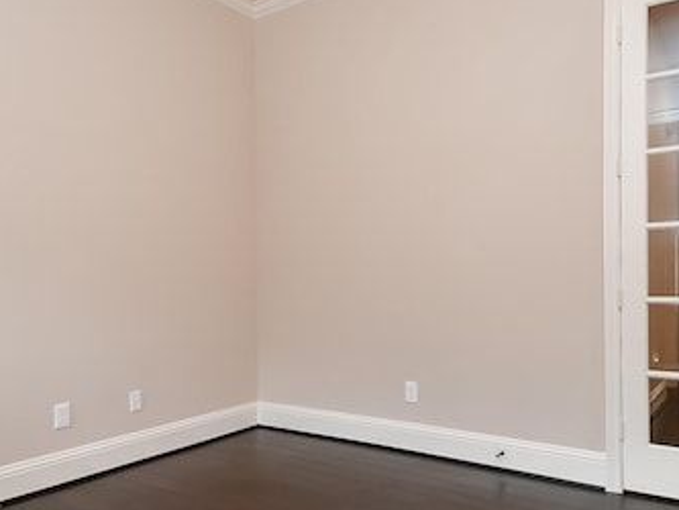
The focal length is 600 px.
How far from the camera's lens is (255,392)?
14.1 feet

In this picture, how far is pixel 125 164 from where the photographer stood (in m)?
3.45

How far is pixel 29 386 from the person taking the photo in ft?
9.61

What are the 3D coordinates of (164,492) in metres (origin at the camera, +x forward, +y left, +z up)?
(2.93, 0.89, -1.20)

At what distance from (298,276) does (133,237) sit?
3.83 ft

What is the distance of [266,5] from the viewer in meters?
4.32

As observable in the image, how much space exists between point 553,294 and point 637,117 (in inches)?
37.0

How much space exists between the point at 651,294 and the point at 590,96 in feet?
3.36

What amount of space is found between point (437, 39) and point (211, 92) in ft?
4.95

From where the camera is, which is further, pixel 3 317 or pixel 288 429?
pixel 288 429

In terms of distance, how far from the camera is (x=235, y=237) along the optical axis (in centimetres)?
419

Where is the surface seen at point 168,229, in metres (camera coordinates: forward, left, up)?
(3.70, 1.07, 0.15)

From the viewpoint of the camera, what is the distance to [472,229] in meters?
3.42

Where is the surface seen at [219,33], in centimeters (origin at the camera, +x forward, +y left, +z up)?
(412, 82, 149)

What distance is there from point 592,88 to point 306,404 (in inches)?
101

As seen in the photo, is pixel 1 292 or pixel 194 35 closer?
pixel 1 292

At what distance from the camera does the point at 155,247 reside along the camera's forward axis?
3611mm

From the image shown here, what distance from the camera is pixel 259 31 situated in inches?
173

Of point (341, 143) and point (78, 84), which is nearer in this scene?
point (78, 84)

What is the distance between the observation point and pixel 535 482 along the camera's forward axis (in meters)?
3.06

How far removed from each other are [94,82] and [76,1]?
0.42m
